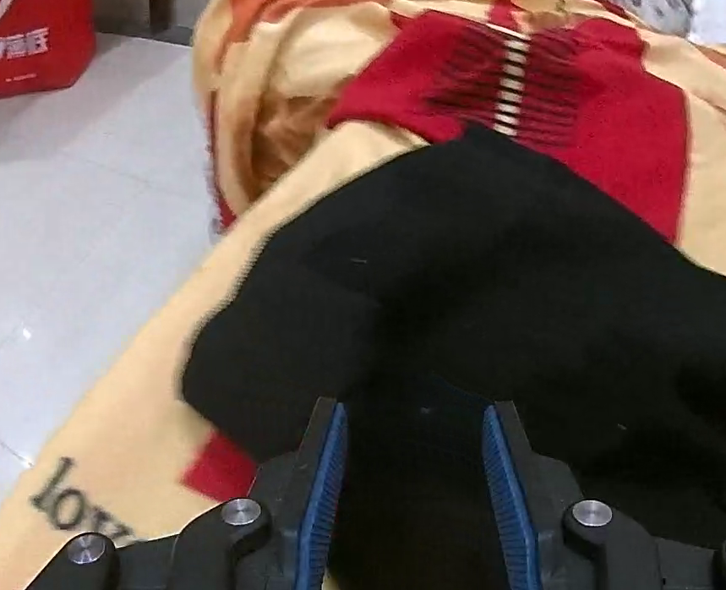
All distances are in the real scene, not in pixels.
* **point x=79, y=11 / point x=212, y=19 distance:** 116.4 cm
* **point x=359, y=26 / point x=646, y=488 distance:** 40.2 cm
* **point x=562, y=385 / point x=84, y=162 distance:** 120.8 cm
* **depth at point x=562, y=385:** 18.3 cm
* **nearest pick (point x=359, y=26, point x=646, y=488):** point x=646, y=488
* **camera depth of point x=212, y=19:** 41.6 cm
